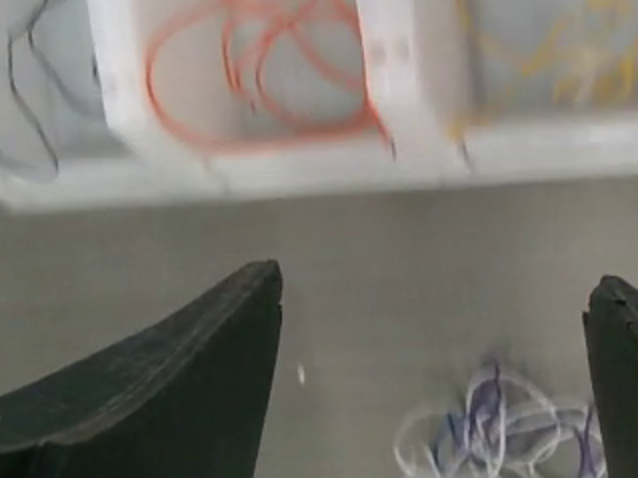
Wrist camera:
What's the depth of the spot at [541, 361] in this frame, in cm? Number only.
36.4
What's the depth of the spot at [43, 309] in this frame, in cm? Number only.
49.5
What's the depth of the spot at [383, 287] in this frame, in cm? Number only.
39.3
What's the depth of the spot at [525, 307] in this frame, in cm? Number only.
36.2
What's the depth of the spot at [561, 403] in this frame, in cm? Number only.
36.5
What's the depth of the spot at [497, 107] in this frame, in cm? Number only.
34.4
